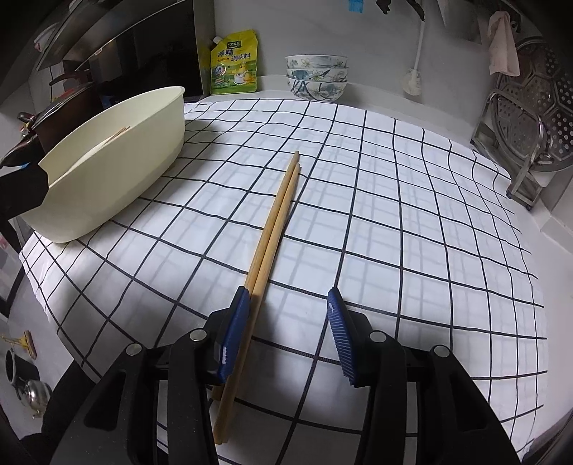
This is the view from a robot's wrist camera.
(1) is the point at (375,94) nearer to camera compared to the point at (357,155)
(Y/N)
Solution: N
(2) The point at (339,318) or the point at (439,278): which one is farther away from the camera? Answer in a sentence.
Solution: Of the point at (339,318) and the point at (439,278), the one sitting further away is the point at (439,278).
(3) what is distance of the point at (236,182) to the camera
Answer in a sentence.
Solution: The estimated depth of the point at (236,182) from the camera is 20.7 cm.
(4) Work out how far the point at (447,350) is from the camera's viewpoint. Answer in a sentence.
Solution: Along the camera's viewing axis, the point at (447,350) is 6.1 cm out.
